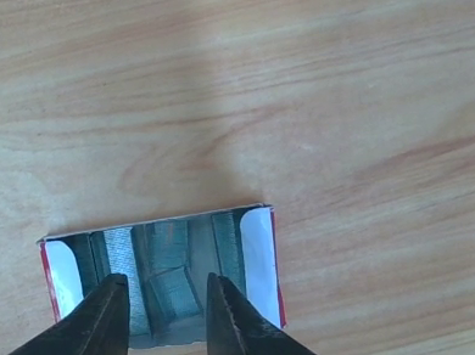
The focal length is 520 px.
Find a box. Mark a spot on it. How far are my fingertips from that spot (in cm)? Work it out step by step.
Where the fingertips would meet: at (146, 291), depth: about 14.9 cm
Box: at (167, 252), depth: about 15.7 cm
Ahead = object depth - fingertip depth = 15.7 - 14.9 = 0.8 cm
Right of the fingertips: about 0.6 cm
Down from the fingertips: about -1.1 cm
Total distance = sqrt(ahead^2 + right^2 + down^2) = sqrt(0.8^2 + 0.6^2 + (-1.1)^2) = 1.5 cm
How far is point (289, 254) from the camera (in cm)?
16.2
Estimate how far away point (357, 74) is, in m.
0.151
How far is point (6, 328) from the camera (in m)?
0.171
